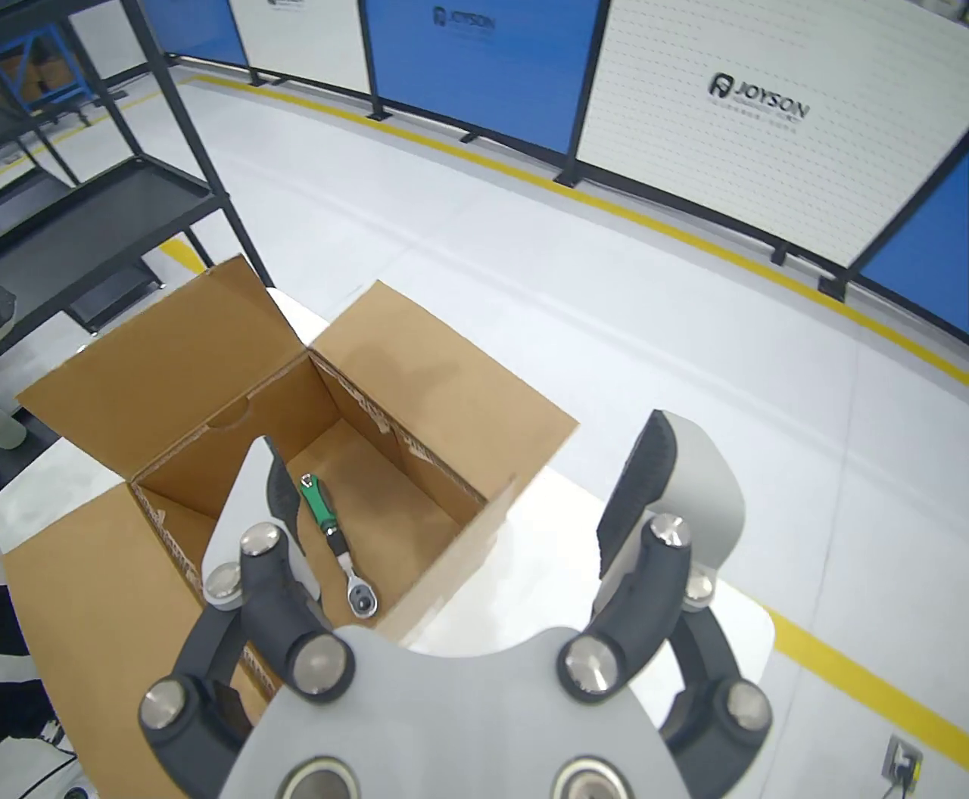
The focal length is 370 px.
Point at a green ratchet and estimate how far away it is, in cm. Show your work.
Position in the image: (361, 598)
Opposite edges: (309, 474), (369, 617)
Size in the image = sqrt((369 - 309)**2 + (617 - 474)**2) = 155 px
Physical size ~ 19.0 cm
Depth = focal length * physical size / size in the image = 370 * 19.0 / 155 = 45.4 cm
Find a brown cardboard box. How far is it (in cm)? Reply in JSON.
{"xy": [422, 436], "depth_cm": 36.9}
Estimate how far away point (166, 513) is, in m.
0.363
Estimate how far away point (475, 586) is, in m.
0.446
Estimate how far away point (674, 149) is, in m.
1.728
